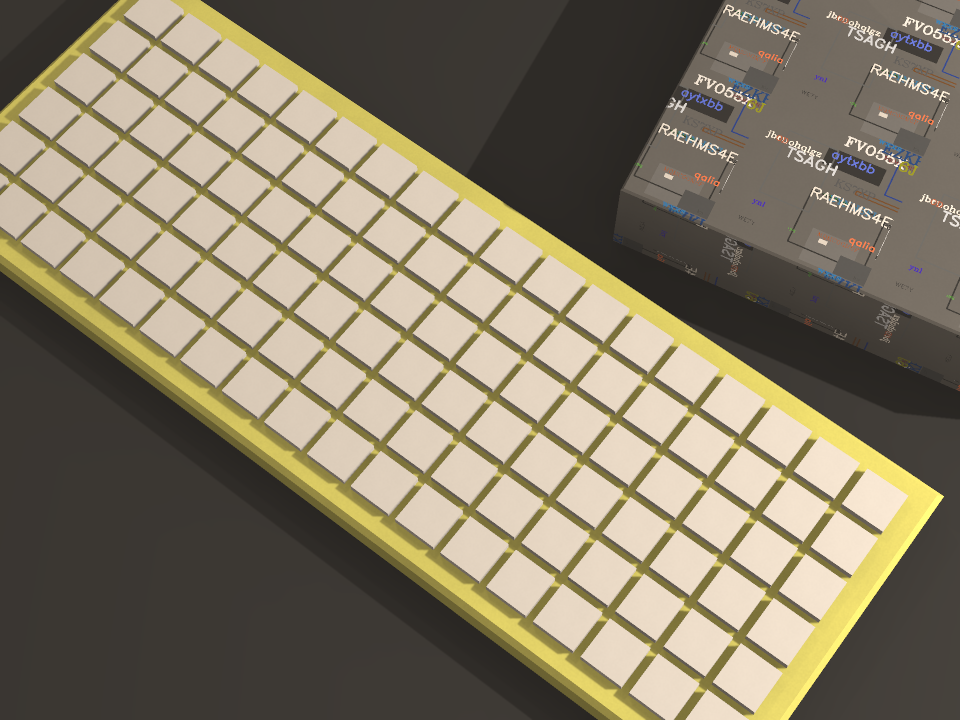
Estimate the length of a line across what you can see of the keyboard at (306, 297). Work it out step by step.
True size ≈ 35.6 cm
Endpoints: (12, 101), (835, 651)
Size in the image = sqrt((835 - 12)^2 + (651 - 101)^2) = 990 px
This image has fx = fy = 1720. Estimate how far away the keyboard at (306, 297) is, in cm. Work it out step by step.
Depth = focal length * true size / size in the image = 1720 * 35.6 / 990 = 61.9 cm
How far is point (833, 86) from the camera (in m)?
0.617
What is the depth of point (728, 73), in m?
0.619
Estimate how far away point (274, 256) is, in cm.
61.3
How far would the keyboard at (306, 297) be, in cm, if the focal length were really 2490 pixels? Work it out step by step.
Depth = focal length * true size / size in the image = 2490 * 35.6 / 990 = 89.5 cm
